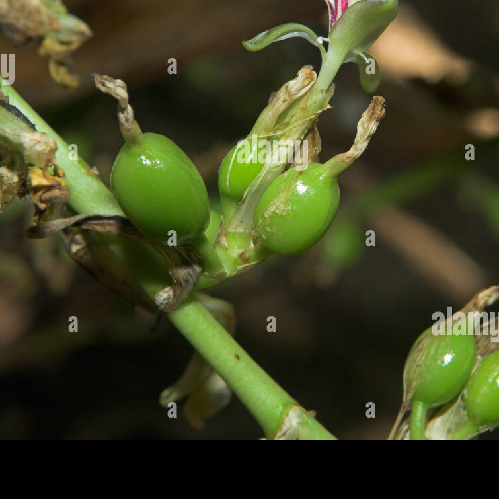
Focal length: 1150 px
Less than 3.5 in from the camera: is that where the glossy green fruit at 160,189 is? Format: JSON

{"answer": false}

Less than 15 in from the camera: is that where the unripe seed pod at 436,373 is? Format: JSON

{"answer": true}

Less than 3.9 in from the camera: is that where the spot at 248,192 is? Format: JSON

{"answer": false}

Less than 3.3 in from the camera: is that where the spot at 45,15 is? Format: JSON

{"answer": false}

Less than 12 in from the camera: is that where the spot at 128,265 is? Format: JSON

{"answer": true}

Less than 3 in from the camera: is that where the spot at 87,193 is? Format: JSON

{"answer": false}

